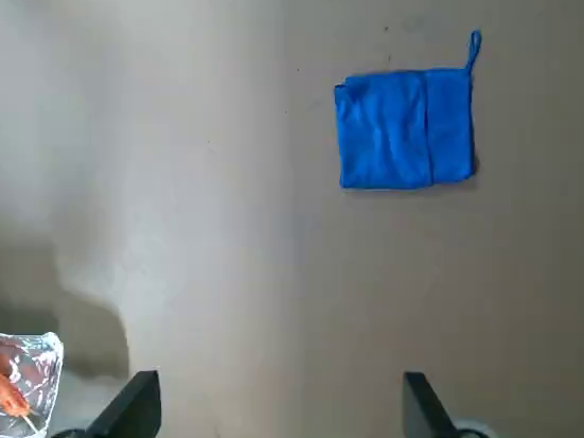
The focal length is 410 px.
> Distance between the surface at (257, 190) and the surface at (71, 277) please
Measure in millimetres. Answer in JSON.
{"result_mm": 323}
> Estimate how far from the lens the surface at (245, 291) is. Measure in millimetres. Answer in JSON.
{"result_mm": 601}
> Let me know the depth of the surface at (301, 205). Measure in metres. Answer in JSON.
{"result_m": 0.570}
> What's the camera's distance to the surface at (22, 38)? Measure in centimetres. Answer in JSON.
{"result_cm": 58.8}
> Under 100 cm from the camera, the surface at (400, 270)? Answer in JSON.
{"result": true}
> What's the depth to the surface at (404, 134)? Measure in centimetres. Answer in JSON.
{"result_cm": 52.7}
